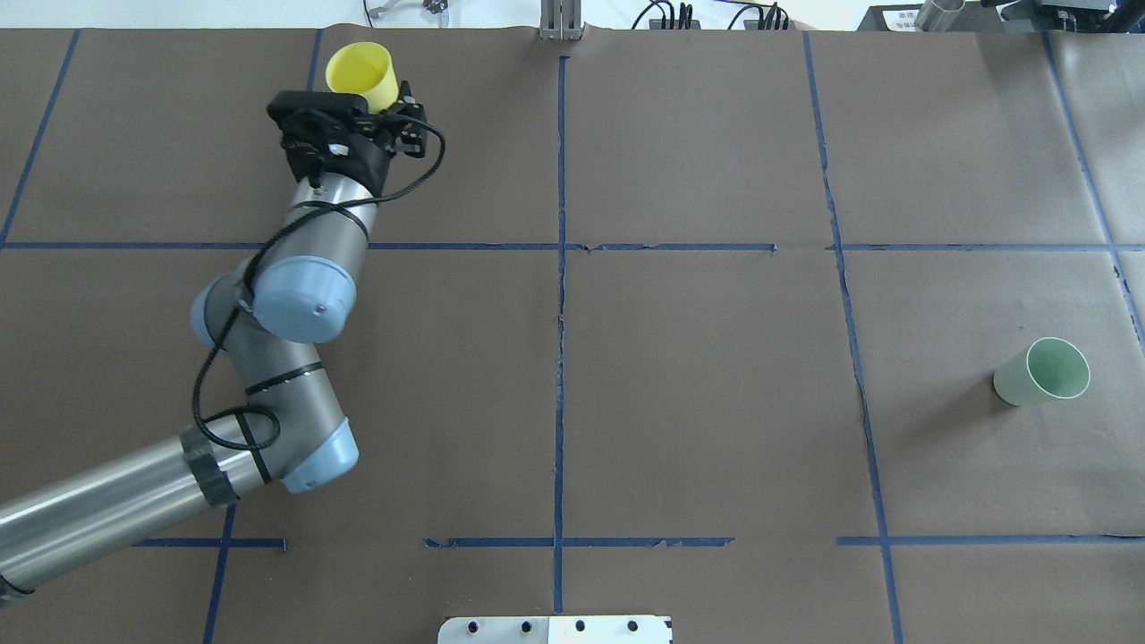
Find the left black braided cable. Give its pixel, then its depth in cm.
(239, 307), 57.7 cm
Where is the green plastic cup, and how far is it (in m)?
(1050, 368), 0.804 m
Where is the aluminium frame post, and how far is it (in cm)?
(560, 20), 99.2 cm
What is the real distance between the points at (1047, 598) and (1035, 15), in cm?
102.4
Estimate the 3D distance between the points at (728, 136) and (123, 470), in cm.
86.5
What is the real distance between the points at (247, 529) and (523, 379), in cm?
38.0
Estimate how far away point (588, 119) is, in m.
0.98
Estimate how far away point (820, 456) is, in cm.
79.4
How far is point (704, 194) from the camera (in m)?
0.93
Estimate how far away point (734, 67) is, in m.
1.02
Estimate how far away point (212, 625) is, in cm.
71.6
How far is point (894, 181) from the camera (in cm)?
93.8
